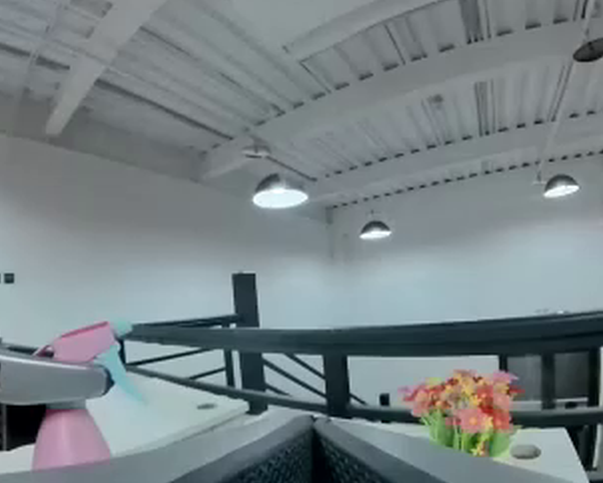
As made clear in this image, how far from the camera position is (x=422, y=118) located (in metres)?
3.225

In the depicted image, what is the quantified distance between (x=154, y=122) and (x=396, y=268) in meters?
4.309

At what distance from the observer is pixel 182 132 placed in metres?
3.153

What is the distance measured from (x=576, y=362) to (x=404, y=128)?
4.977 meters

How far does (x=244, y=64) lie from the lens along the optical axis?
91.62 inches

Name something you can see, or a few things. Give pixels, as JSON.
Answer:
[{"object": "bottle", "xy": [72, 424]}]

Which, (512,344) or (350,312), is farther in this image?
(350,312)

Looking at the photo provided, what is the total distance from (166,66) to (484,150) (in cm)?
373.6

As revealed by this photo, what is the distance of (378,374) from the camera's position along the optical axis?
483.0cm

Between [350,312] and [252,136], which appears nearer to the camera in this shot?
[252,136]

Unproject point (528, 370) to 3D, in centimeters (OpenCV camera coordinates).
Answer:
(406.5, 227.9, 431.1)

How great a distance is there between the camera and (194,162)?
3.578 meters

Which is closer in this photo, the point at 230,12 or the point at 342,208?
the point at 230,12

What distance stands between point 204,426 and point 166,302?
252.4cm

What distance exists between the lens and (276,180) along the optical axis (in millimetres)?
2588

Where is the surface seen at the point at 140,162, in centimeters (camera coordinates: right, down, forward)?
(-171.4, -85.4, 301.1)

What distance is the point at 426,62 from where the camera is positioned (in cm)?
226.8

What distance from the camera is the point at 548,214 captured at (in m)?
3.965
